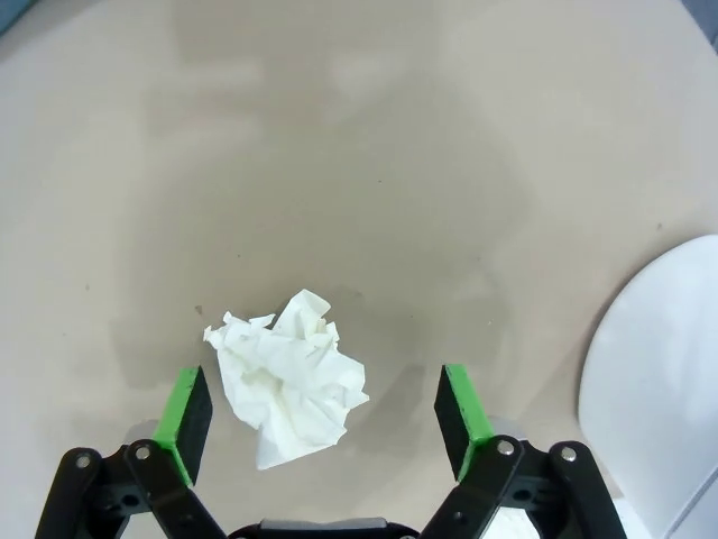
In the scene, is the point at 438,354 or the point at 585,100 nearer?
the point at 585,100

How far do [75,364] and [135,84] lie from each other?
110 mm

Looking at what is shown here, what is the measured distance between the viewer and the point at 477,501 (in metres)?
0.077

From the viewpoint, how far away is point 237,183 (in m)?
0.116

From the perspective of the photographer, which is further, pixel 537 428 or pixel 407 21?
pixel 537 428

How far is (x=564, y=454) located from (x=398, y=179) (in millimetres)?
92

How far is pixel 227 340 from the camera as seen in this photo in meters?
0.123

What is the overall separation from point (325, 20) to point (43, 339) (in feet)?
0.506

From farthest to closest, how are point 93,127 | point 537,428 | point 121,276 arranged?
1. point 537,428
2. point 121,276
3. point 93,127

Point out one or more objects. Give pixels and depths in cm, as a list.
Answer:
- bare tan tabletop (371, 145): 11.7 cm
- crumpled white paper ball (287, 387): 11.6 cm

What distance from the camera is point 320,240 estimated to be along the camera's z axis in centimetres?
12.8

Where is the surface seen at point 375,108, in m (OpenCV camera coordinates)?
(0.005, -0.049, 0.112)

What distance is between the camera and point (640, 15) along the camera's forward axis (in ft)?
0.343

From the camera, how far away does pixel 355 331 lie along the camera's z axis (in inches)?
5.71

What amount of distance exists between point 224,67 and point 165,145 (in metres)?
0.029

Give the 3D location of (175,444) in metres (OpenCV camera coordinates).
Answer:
(-0.048, 0.044, 0.094)

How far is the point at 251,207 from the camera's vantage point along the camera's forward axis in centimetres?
11.9

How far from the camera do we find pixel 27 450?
0.152m
